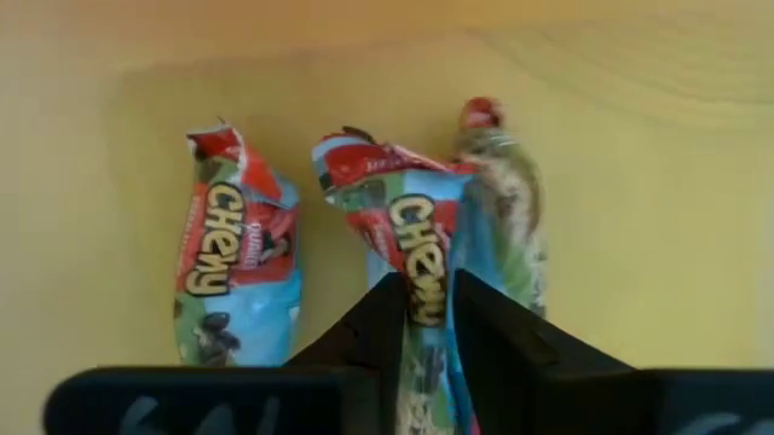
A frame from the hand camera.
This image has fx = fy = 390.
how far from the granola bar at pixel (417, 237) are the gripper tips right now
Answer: 17mm.
